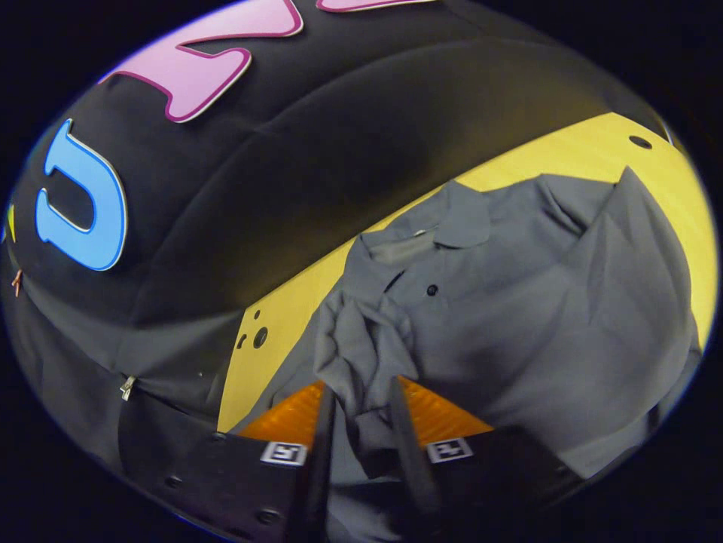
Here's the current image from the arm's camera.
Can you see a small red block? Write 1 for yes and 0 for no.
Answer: 0
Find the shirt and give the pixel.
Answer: [521, 317]
